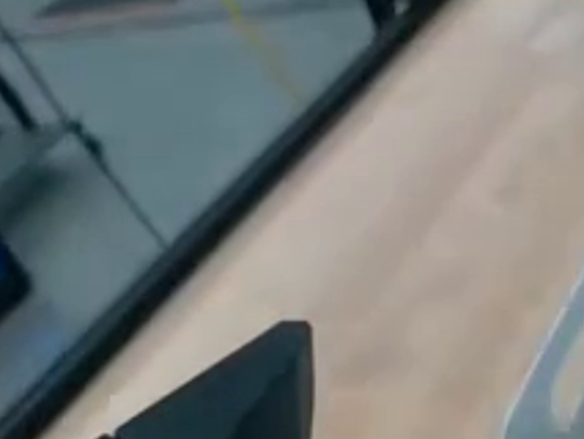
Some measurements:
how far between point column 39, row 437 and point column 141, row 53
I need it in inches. They're about 148.1 inches apart.
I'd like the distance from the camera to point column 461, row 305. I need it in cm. Its depth is about 46.2 centimeters.
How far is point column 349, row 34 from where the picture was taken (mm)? Somewhere near 3285 millimeters.
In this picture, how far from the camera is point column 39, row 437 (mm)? The depth is 550 millimeters.
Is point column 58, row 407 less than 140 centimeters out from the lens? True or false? True.
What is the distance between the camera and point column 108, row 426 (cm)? Roughly 52.5 centimeters.
